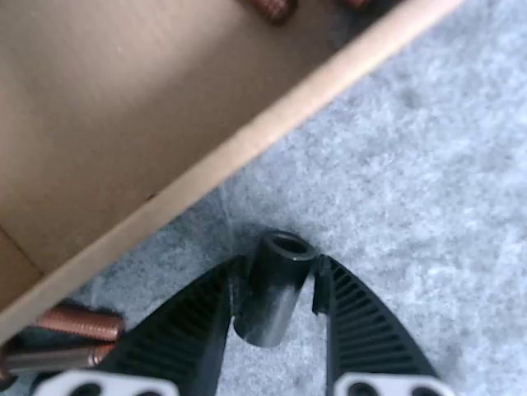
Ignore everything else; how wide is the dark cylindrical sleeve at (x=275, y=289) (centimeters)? ~1.6 cm.
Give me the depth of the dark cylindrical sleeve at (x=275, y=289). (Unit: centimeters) ~10.9 cm.
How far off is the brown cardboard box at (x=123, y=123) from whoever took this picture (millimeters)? ~117 mm.
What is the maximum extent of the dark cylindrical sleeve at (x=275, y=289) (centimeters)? ~3.7 cm.
